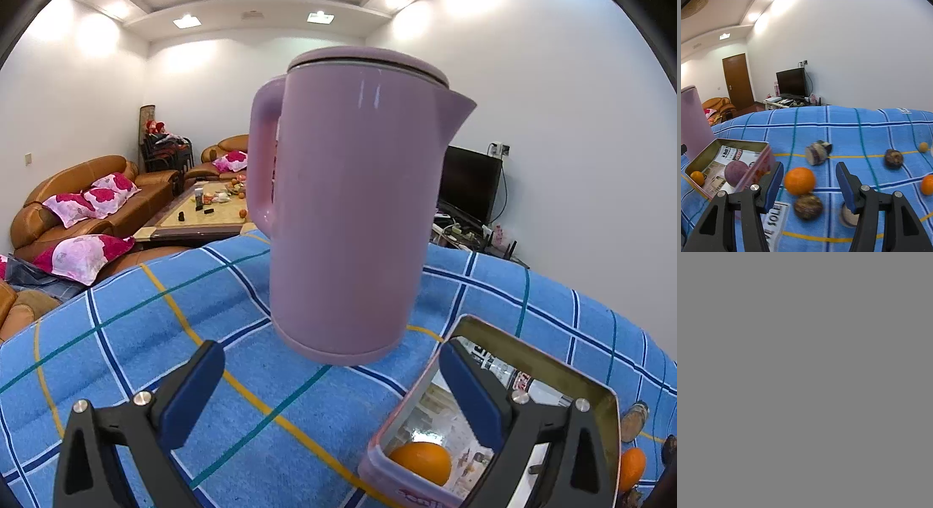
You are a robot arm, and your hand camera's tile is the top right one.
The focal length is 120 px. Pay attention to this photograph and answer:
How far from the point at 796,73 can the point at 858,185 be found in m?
1.807

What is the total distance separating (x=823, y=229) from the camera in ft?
0.344

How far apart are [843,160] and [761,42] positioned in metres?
3.348

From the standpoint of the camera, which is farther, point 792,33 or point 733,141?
point 792,33

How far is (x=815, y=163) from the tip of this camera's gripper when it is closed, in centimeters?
8.6

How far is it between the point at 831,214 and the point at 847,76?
1.377 metres

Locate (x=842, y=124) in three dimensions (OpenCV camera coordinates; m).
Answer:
(0.084, -0.005, 0.270)

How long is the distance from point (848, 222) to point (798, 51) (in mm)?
2029

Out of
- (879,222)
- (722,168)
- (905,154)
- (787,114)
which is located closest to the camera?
(879,222)

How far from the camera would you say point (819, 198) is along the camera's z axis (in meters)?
0.137

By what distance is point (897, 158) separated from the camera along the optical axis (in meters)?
0.163

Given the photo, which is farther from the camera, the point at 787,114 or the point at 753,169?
the point at 787,114

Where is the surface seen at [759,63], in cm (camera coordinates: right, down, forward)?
(-133.7, -177.9, 282.7)

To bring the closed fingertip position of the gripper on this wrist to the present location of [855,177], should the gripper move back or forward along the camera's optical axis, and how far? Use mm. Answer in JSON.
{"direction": "back", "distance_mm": 44}

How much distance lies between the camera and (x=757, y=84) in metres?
3.421

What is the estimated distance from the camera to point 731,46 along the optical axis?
2889mm

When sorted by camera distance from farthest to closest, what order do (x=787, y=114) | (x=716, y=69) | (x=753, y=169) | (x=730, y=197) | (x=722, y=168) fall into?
(x=716, y=69) → (x=787, y=114) → (x=722, y=168) → (x=753, y=169) → (x=730, y=197)

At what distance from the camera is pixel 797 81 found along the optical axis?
1709mm

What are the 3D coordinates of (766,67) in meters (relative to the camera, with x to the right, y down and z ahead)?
(-0.997, -1.454, 2.585)

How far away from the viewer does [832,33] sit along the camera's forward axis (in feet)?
3.620

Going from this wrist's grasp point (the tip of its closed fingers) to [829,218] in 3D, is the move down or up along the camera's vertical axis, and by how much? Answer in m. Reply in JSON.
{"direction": "down", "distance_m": 0.075}

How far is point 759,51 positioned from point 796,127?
3.301 meters

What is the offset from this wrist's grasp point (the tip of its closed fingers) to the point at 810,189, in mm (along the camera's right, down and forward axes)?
(2, 45, 27)

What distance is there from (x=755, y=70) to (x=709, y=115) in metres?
1.888

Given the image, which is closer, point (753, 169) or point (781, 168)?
point (781, 168)

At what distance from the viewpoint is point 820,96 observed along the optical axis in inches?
65.51

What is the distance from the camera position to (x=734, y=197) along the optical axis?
0.061 meters
